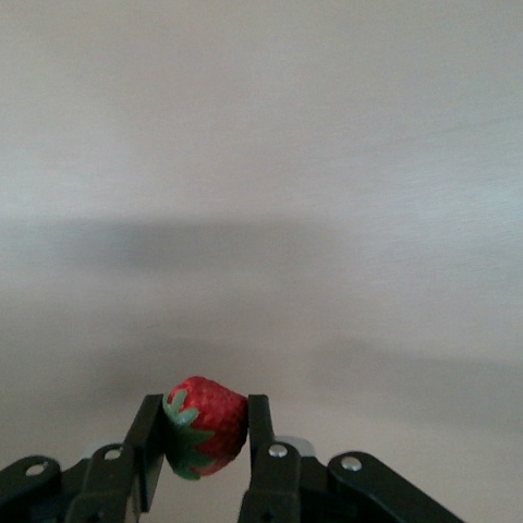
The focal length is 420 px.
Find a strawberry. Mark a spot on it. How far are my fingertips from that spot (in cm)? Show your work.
Where the fingertips would meet: at (205, 416), depth ≈ 16.4 cm
Strawberry: at (207, 414), depth ≈ 13.6 cm
Ahead = object depth - fingertip depth = 13.6 - 16.4 = -2.8 cm
Right of the fingertips ≈ 0.2 cm
Down from the fingertips ≈ -1.1 cm
Total distance = √(ahead² + right² + down²) = √((-2.8)² + 0.2² + (-1.1)²) = 3.0 cm
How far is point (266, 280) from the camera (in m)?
0.240
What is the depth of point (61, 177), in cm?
25.5
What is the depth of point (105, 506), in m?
0.088
